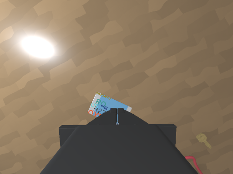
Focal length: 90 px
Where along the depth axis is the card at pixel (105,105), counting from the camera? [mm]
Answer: 209 mm
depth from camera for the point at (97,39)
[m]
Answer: 0.189 m
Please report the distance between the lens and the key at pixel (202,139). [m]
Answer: 0.213 m
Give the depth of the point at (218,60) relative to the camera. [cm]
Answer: 19.0 cm
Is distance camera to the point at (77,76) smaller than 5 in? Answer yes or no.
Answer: no
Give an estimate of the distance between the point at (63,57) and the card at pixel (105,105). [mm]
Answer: 135 mm
